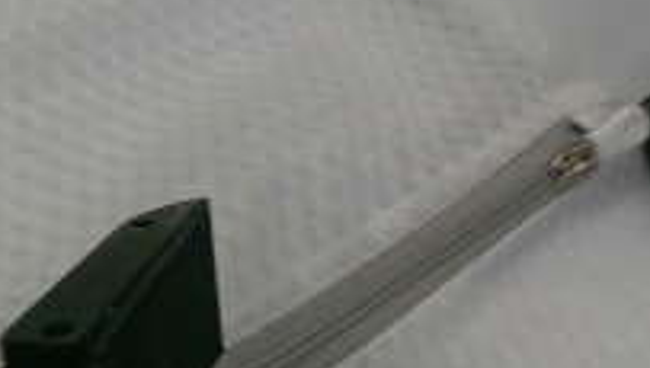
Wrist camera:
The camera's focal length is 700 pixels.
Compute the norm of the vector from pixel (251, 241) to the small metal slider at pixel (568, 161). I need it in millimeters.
Roughly 82 millimeters.
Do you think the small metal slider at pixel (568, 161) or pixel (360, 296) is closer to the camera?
Pixel (360, 296), by the look of it.
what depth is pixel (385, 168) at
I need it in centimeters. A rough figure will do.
About 18 centimeters.
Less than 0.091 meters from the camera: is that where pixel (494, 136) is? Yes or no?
No.
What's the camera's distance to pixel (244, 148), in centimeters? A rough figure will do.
About 18 centimeters.
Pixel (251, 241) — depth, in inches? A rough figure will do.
Approximately 6 inches.
